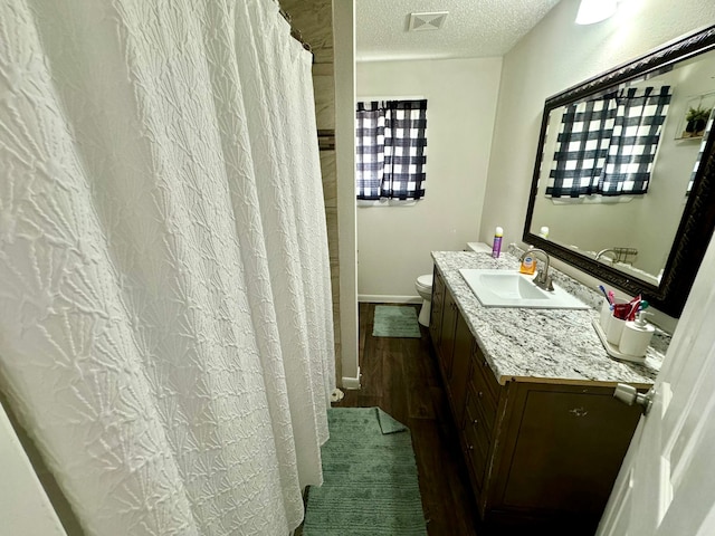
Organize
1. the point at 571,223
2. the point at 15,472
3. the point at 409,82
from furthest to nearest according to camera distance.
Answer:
1. the point at 409,82
2. the point at 571,223
3. the point at 15,472

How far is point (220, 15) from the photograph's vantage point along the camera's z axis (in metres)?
0.55

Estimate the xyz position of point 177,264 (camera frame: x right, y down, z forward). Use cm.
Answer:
(-28, -1, 43)

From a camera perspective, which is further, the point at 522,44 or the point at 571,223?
the point at 522,44

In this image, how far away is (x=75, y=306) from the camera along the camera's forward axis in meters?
0.30

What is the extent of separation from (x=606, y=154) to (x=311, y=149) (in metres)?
1.35

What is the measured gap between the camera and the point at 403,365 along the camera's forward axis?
2.20m

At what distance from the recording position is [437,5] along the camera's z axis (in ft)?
5.65

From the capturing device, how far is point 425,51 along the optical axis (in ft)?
7.76

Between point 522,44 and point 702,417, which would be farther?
point 522,44

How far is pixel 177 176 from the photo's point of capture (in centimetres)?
45

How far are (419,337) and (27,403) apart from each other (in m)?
2.51

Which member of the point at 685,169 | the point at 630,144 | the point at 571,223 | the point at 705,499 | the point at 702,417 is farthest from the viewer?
the point at 571,223

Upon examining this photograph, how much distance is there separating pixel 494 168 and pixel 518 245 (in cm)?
92

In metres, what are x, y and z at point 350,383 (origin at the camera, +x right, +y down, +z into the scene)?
(-0.05, 0.80, 1.93)

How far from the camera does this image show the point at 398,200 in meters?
2.88

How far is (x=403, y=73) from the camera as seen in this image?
8.36 feet

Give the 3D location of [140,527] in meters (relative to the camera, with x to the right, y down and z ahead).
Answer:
(-0.29, 0.35, 0.38)

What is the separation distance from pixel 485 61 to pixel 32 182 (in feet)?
10.4

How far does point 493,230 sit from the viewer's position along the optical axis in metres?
2.55

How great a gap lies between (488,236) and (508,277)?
1029mm

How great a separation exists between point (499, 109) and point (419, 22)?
1.07 m

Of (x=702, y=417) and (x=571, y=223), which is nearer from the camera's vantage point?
(x=702, y=417)
